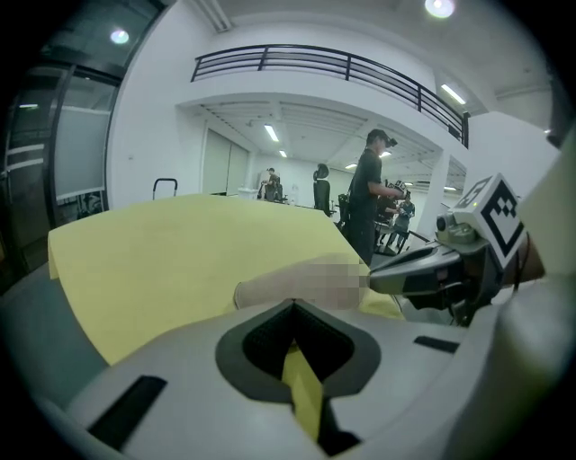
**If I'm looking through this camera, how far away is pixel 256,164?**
18.2 feet.

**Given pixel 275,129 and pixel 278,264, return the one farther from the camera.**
Pixel 275,129.

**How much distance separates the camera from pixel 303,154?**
16.7 feet.

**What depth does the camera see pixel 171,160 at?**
7.0 feet.

